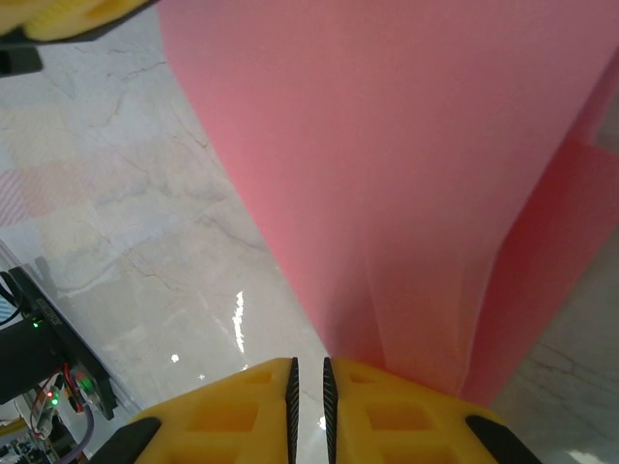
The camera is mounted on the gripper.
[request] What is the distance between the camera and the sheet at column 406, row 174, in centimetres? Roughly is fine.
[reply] 7 cm
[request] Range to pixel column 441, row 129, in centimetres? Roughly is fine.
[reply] 6 cm
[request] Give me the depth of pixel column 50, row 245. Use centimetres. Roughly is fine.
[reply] 27 cm
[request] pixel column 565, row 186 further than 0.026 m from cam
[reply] yes
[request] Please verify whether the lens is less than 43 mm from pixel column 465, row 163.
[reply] no
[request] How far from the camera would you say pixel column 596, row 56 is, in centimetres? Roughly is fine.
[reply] 5 cm
